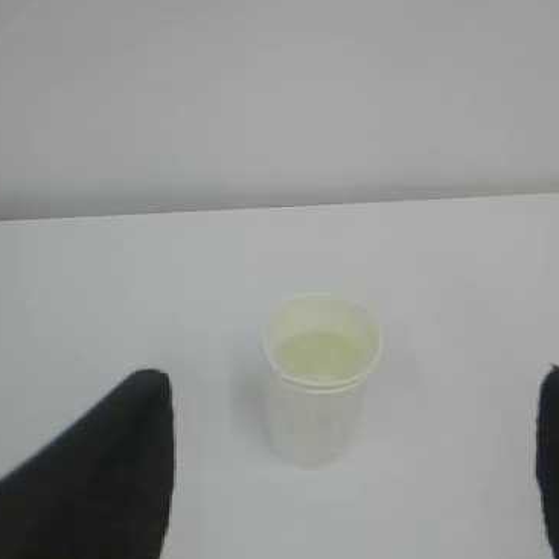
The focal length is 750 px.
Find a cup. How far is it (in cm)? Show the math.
Position in the image: (320, 341)
Opposite edges: (285, 458), (336, 297)
Size in the image = sqrt((336 - 285)^2 + (458 - 297)^2) = 169 px
True size ≈ 10.1 cm
Distance from the camera = focal length * true size / size in the image = 750 * 10.1 / 169 = 44.8 cm
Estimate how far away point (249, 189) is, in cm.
68.5
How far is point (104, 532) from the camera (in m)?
0.087
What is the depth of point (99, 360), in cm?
50.7
